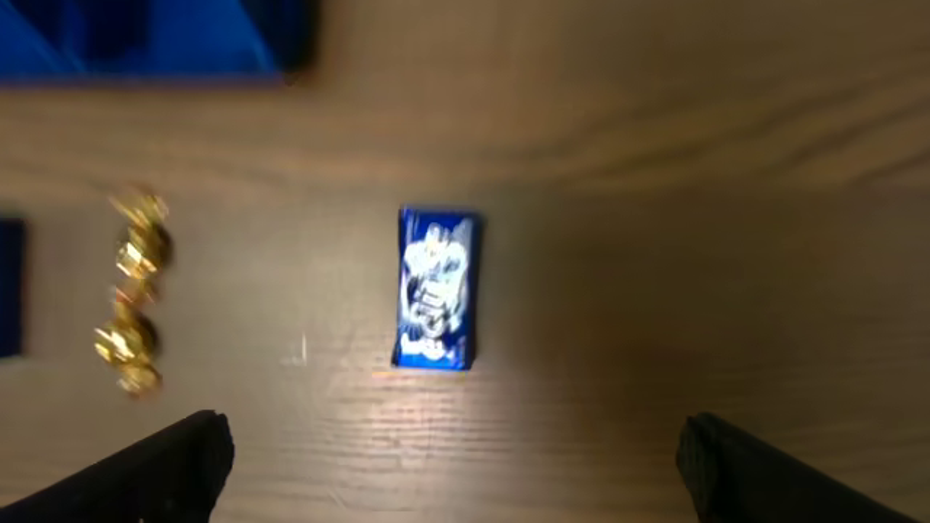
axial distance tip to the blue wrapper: 4.6 inches
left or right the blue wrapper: left
